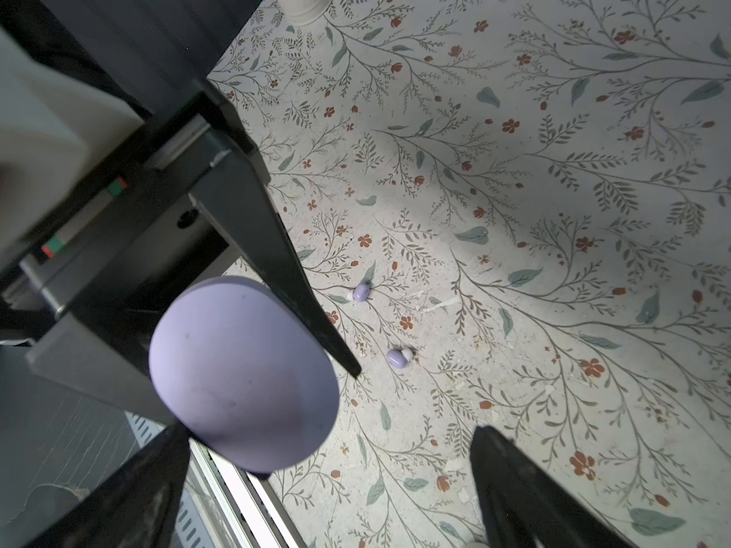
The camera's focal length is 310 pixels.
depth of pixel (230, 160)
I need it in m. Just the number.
0.09
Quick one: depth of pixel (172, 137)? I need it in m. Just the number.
0.09
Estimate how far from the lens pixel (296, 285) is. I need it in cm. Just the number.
10
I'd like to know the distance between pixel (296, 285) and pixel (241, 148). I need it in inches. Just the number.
2
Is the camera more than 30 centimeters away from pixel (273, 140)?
Yes
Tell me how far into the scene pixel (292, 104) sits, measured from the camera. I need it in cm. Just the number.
47
